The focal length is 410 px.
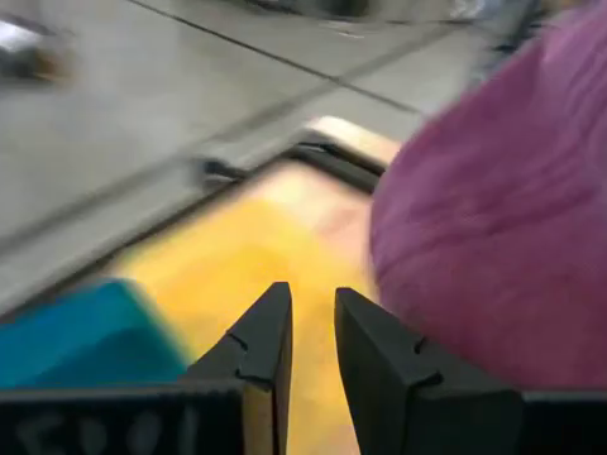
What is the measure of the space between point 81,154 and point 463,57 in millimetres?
3111

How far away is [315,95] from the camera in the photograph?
112.01 inches

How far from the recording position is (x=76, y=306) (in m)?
0.377

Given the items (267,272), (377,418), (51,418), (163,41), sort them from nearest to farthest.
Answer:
(51,418) < (377,418) < (267,272) < (163,41)

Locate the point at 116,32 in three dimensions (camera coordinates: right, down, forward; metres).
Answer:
(-1.604, -1.679, 3.427)

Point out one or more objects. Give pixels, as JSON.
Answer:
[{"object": "crown", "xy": [531, 228]}]

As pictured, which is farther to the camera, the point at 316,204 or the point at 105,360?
the point at 316,204

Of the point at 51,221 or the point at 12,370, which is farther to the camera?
the point at 51,221

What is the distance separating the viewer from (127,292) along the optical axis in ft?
1.308

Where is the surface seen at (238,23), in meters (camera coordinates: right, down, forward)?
(-0.614, -1.915, 3.814)

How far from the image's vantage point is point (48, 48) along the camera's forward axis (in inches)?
110.24

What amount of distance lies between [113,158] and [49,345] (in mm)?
2031

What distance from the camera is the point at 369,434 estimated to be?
79 millimetres

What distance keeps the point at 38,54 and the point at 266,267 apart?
3154 millimetres

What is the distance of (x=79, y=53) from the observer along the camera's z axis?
3084 millimetres

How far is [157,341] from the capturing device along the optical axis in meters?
0.412

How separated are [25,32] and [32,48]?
0.533 ft

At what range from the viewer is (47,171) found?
2048 millimetres
